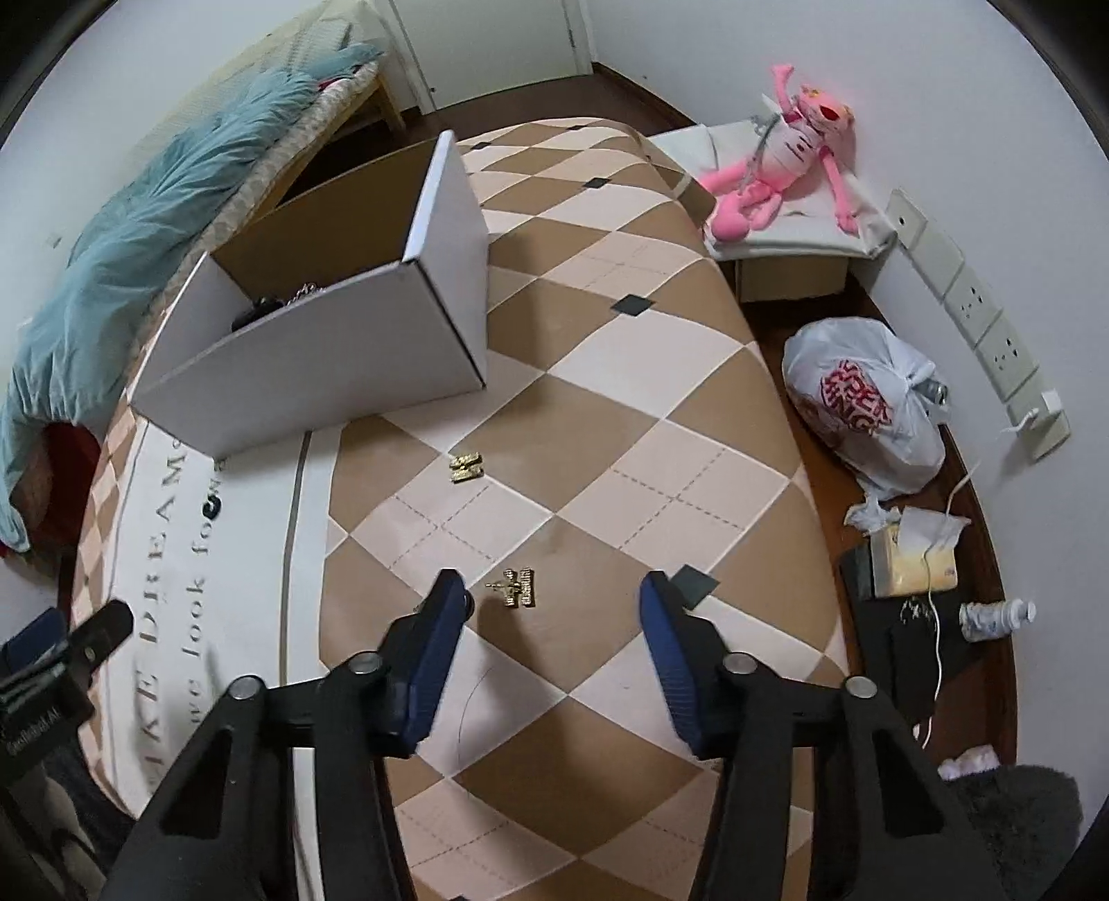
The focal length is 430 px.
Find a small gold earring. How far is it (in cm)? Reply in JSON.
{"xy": [518, 588], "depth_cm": 13.6}
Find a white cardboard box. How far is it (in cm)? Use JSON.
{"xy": [312, 347], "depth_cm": 13.4}
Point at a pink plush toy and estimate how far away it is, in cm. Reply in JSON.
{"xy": [784, 167], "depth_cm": 50.6}
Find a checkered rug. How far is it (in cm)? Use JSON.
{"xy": [624, 430], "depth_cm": 15.2}
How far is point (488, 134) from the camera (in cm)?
30.0
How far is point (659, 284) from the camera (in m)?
0.178
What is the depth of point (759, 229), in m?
0.514
